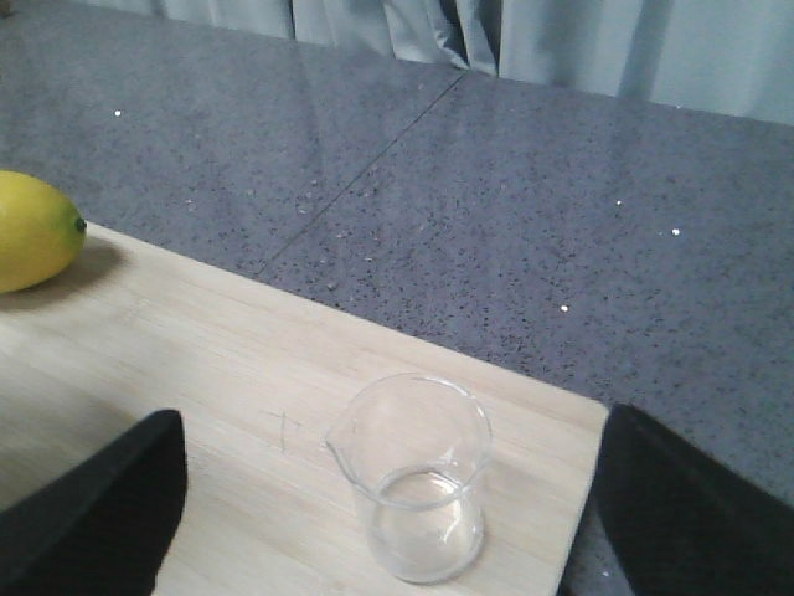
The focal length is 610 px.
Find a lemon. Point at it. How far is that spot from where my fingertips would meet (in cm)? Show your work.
Where the fingertips would meet: at (405, 449), depth ≈ 11.7 cm
Lemon: at (42, 226), depth ≈ 31.2 cm
Forward = object depth − fingertip depth = 31.2 − 11.7 = 19.5 cm
Right of the fingertips ≈ -18.4 cm
Down from the fingertips ≈ -6.1 cm
Total distance = √(forward² + right² + down²) = √(19.5² + (-18.4)² + (-6.1)²) = 27.5 cm
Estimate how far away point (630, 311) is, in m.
0.326
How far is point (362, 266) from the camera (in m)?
0.368
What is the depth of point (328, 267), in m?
0.369
